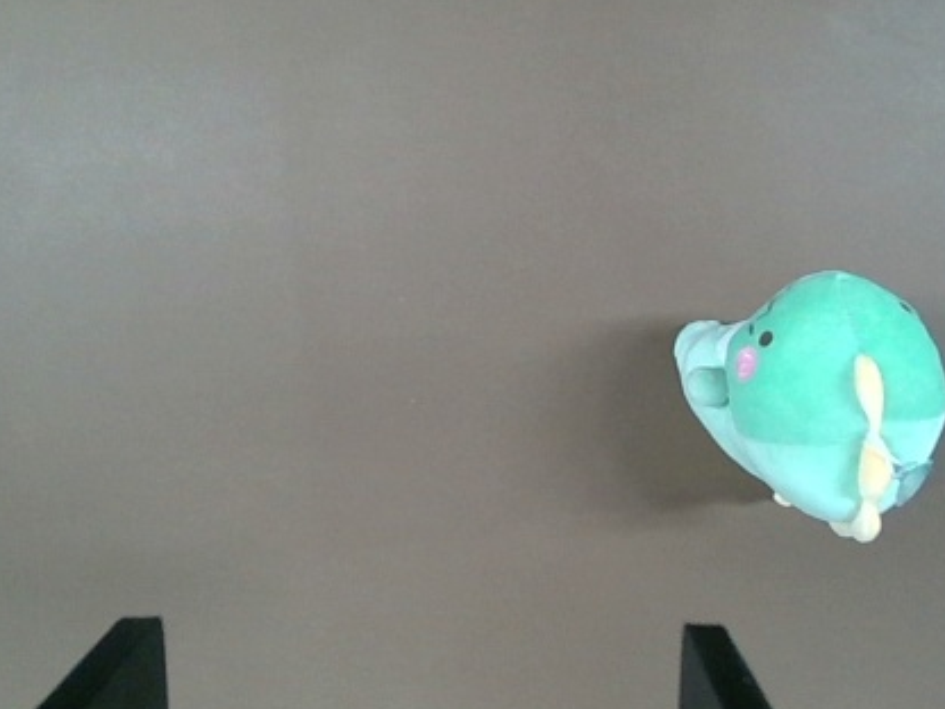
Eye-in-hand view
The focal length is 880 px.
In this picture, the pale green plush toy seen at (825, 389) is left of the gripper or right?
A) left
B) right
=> B
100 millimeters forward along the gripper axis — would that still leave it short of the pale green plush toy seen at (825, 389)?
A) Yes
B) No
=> A
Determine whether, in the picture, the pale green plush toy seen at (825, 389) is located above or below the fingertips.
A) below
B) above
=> B
